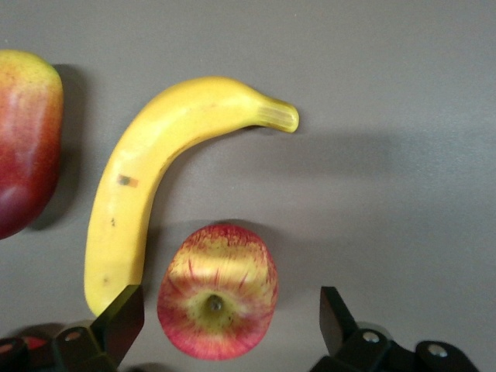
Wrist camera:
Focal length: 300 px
Do we move right or left to line up with the banana? Left
Measure how far the red-yellow mango is from the gripper's fingertips. Around 15.1 cm
Compute the distance from the fingertips to the apple. Around 0.7 cm
How far forward of the tool tip is the banana, along the tool axis? Around 3.1 cm
Camera frame question: should the TCP go up or down to point at the banana? Up
